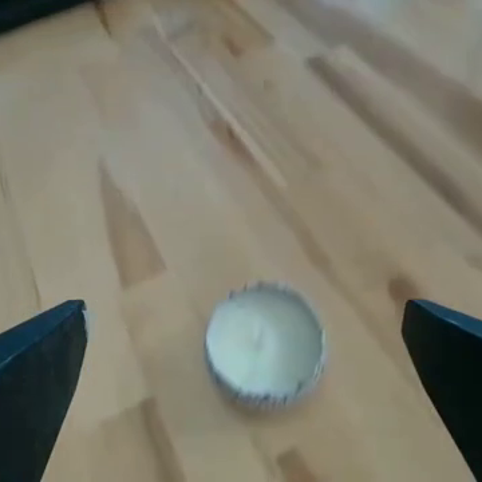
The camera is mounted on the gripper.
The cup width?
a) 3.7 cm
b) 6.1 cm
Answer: b) 6.1 cm
